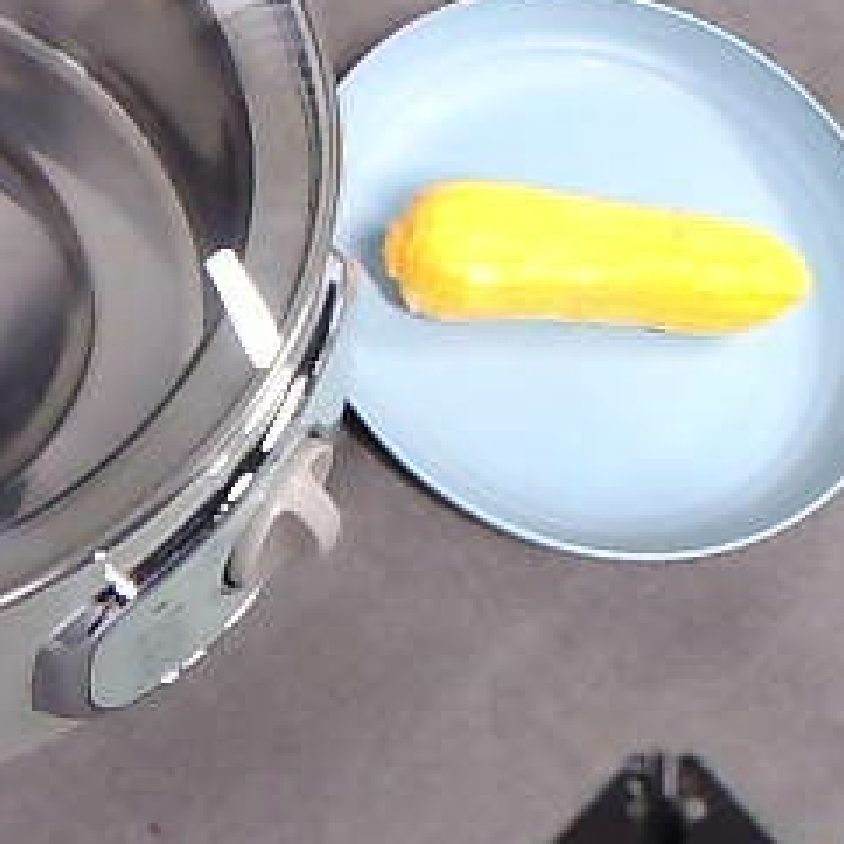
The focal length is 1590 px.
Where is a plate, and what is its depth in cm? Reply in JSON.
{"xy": [593, 443], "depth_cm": 49.2}
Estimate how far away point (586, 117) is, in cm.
53.0
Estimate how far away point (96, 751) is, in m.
0.424
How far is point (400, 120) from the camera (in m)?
0.507
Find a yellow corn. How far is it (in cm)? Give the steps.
Location: (478, 250)
Edges: (386, 244), (806, 269)
Apparent size = sqrt((806 - 386)^2 + (269 - 244)^2) = 421 px
Physical size: about 13.4 cm
Depth = focal length * physical size / apparent size = 1590 * 13.4 / 421 = 50.6 cm
